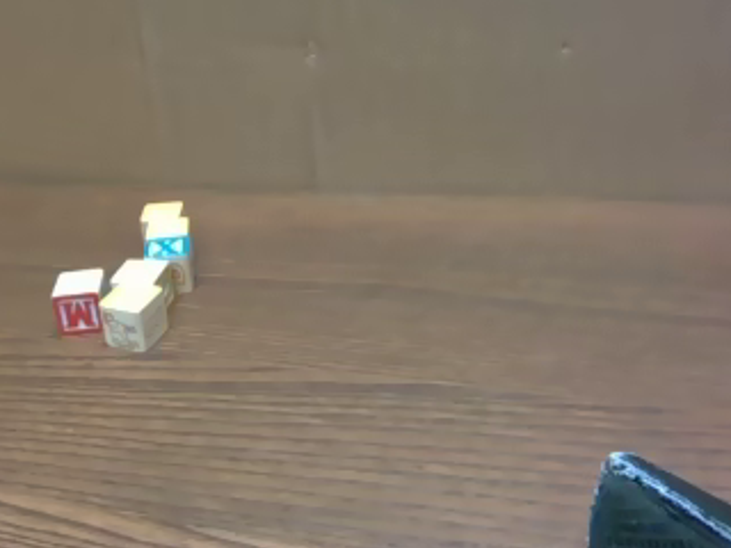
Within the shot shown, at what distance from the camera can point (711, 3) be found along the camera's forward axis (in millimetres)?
533

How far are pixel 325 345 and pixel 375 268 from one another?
0.097 m

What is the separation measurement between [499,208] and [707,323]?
0.184m

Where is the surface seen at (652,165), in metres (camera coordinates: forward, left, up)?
(0.593, -0.209, 0.082)

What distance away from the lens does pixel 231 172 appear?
0.656 m

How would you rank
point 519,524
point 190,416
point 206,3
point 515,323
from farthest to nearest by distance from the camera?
1. point 206,3
2. point 515,323
3. point 190,416
4. point 519,524

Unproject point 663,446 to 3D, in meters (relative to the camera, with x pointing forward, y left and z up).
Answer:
(0.377, -0.134, -0.078)

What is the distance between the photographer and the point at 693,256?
1.747ft

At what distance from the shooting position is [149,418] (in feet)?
1.275

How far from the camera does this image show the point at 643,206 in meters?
0.601

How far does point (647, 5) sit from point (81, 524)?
487 mm

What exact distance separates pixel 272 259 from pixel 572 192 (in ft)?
0.799

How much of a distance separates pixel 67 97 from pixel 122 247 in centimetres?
19.1

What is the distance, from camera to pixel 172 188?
2.207ft

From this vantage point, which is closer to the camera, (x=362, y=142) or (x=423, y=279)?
(x=423, y=279)

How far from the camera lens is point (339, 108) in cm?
61.1

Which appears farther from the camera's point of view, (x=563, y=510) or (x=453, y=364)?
(x=453, y=364)

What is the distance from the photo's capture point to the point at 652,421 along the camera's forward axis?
0.391 meters

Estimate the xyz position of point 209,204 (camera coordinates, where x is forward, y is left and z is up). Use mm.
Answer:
(633, 137, 60)

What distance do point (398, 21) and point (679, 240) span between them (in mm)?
252

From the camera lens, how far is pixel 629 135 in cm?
58.5

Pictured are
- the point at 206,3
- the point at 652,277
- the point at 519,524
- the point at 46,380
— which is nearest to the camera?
the point at 519,524

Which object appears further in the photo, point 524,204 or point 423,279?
point 524,204
